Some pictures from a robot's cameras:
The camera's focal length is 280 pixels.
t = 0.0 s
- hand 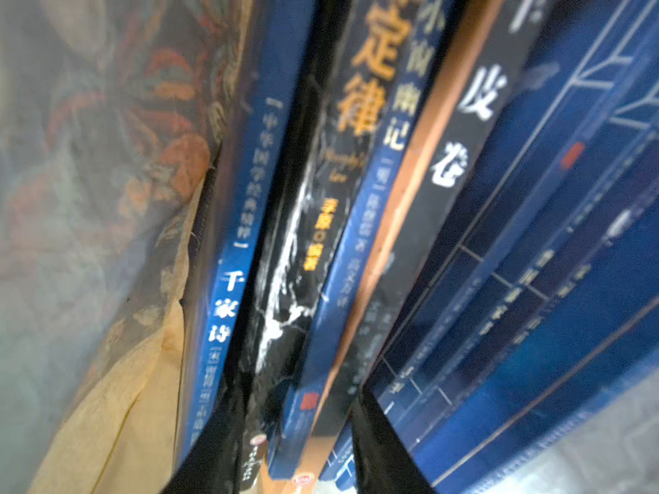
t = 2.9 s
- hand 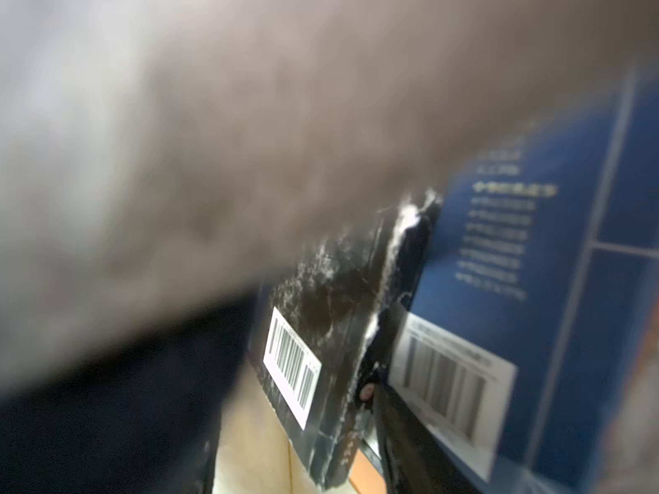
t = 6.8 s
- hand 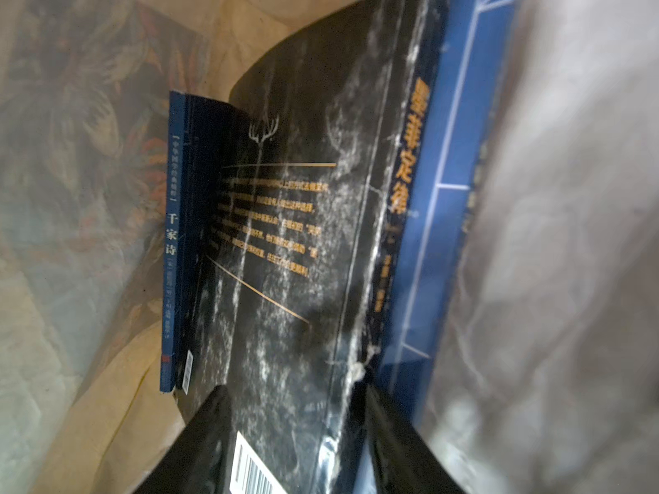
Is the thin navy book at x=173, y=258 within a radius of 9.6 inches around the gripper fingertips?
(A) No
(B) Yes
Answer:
(B)
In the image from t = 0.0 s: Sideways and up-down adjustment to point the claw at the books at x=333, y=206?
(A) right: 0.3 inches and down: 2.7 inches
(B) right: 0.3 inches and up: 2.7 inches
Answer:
(B)
